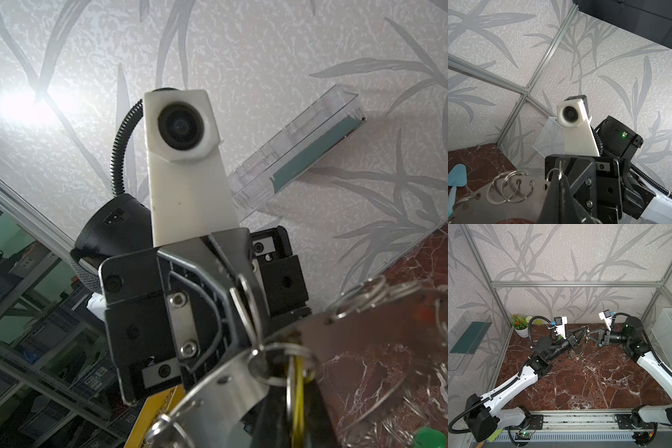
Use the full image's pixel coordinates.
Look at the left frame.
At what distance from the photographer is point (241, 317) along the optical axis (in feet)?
0.27

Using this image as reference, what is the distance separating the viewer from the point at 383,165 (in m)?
0.67

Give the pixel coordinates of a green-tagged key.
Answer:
(428,445)

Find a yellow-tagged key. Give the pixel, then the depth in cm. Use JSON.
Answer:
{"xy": [296, 414], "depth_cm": 7.1}

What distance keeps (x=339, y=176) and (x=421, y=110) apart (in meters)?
0.24

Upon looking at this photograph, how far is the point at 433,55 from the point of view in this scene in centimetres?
56.7

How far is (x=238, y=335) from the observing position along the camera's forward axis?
0.08 meters

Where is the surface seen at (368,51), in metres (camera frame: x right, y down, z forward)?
(0.313, -0.354, 0.586)

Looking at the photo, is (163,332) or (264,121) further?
(264,121)

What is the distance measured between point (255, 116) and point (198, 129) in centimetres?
55.1

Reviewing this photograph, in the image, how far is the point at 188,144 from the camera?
0.523ft

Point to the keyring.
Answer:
[227, 392]

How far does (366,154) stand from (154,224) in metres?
0.64

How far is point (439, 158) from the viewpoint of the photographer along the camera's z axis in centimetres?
63.9

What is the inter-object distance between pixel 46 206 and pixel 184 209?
74.5cm

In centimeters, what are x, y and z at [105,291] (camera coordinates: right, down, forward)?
(-5.1, 2.9, 15.1)

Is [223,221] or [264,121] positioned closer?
[223,221]

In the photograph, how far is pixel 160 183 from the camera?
6.59 inches

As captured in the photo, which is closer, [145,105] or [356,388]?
[145,105]

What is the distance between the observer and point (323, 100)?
628 millimetres
